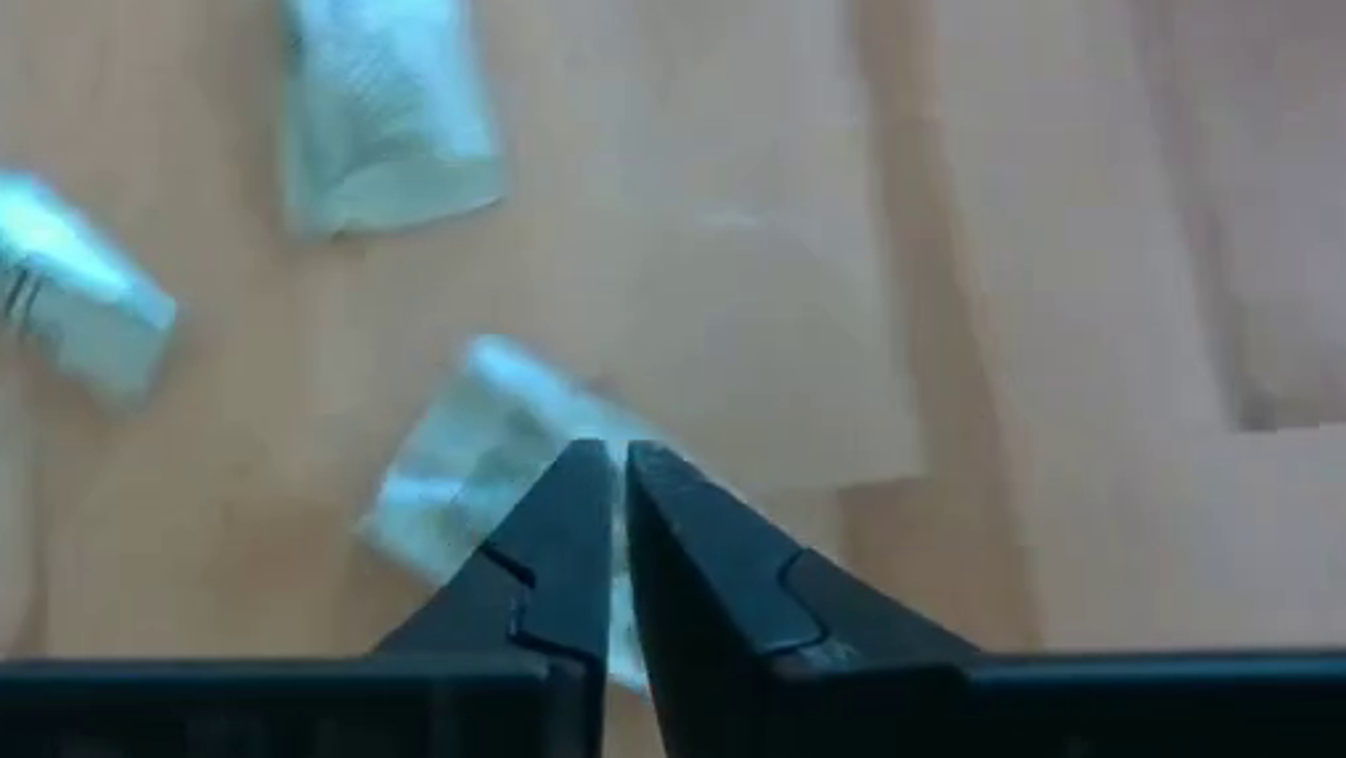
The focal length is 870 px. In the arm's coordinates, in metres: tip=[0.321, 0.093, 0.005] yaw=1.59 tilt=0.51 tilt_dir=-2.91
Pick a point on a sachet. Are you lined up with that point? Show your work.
Sachet: pixel (465, 486)
Where the gripper would land: (636, 485)
Error right in the image ≈ -0.023 m
Error up in the image ≈ -0.001 m
Image right, in the arm's axes = (cos(yaw), sin(yaw)) = (cos(1.59), sin(1.59)) = (-0.019, 1.000)
Image up, in the arm's axes = (-sin(yaw), cos(yaw)) = (-1.000, -0.019)
Move = error right × image right + error up × image up = -0.023 × (-0.019, 1.000) + (-0.001) × (-1.000, -0.019) = (0.001, -0.023) m
New position = tip + move = (0.321, 0.093) + (0.001, -0.023) = (0.322, 0.070) m
Length of the move = √(0.001² + (-0.023)²) = 0.023 m
Lined up (within 0.02 m)? 0.023 ≥ 0.02, so no
